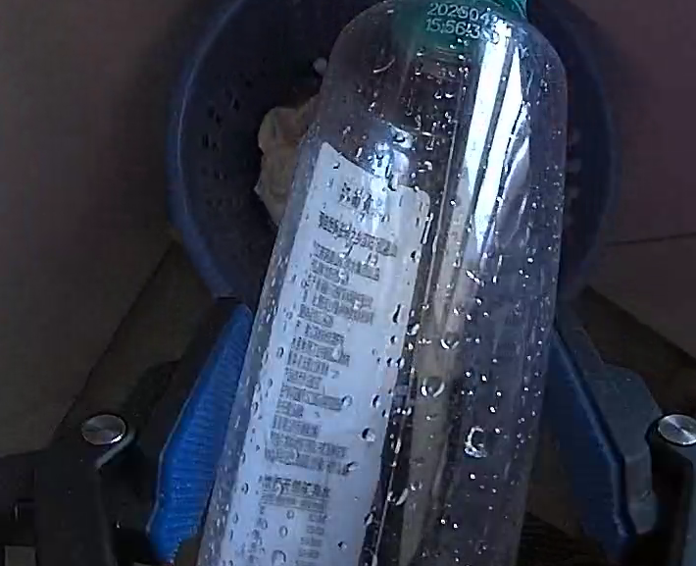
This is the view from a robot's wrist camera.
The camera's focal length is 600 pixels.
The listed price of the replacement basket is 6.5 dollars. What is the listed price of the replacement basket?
6.5 dollars
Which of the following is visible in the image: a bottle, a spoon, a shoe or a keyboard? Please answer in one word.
Bottle
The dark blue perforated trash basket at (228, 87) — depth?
about 0.354 m
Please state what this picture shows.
A clear plastic bottle with a green cap and a white label is positioned between blue-padded gripper jaws, above a dark blue perforated basket containing a pale crumpled item.
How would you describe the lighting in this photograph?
The lighting is rather dim, with bright reflections on the clear plastic.
